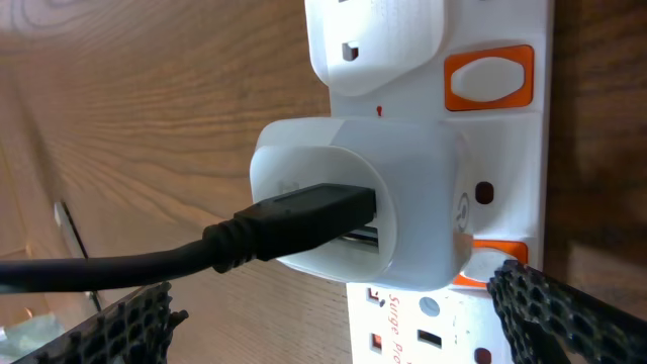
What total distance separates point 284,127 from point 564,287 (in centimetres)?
8.2

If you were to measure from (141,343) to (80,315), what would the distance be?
78.4 cm

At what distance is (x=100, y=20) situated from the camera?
0.294 meters

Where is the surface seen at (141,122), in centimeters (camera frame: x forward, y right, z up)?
(28.5, -15.7, 5.0)

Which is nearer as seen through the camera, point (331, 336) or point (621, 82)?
point (621, 82)

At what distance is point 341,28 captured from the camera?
0.106 meters

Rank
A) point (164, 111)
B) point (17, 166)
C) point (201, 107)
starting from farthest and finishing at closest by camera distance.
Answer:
1. point (17, 166)
2. point (164, 111)
3. point (201, 107)

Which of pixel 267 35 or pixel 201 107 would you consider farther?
pixel 201 107

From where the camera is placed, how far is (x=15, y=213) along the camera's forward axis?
92.2cm

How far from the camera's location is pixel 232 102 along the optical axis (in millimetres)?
197

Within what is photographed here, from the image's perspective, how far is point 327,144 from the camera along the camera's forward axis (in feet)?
0.276

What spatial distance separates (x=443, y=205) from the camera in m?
0.073

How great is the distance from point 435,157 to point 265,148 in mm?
50

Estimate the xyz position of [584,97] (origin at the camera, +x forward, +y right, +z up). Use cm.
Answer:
(9.4, 7.6, 2.4)

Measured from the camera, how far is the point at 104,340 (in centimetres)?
6.9

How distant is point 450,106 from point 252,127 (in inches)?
4.90

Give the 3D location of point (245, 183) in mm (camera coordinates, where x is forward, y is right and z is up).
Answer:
(207, -47, -2)

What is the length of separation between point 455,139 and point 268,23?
0.410 ft

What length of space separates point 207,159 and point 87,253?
1.418 ft

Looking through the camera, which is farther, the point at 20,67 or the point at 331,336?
the point at 20,67

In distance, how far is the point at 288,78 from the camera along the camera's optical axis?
0.539 feet

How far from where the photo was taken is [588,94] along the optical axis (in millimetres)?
93

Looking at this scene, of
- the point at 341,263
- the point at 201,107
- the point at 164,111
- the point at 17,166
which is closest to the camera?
the point at 341,263
